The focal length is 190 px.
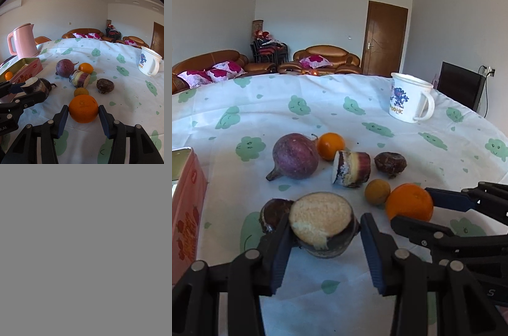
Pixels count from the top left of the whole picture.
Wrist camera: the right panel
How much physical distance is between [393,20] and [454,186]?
14.623 feet

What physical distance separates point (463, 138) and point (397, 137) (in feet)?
0.596

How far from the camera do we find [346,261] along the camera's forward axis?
13.6 centimetres

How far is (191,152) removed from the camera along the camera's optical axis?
0.147 meters

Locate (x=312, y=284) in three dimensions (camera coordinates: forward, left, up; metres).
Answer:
(0.117, 0.019, -0.085)

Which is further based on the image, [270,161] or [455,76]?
[455,76]

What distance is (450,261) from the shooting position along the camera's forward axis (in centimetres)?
6.8

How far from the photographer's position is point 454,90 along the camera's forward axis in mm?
1419

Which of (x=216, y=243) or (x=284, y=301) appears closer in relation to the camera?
(x=284, y=301)

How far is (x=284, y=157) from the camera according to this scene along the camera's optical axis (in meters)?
0.178

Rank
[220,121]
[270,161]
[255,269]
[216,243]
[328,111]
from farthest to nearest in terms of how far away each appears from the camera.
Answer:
[328,111], [220,121], [270,161], [216,243], [255,269]

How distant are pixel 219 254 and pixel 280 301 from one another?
6.5 cm

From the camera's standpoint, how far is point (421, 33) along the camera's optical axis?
261.7cm

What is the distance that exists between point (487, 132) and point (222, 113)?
1.881ft

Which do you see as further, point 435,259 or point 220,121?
point 220,121

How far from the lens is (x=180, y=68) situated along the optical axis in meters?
1.539

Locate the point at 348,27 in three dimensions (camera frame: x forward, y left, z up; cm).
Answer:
(325.9, -23.8, 303.9)

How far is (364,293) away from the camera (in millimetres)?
116

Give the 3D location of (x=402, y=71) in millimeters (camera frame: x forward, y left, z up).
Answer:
(3799, -1475, 2222)

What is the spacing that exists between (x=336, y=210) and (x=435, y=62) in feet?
10.303

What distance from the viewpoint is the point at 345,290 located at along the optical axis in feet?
0.382

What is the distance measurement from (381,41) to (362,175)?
14.363ft

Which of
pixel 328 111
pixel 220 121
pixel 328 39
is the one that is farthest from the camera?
pixel 328 39
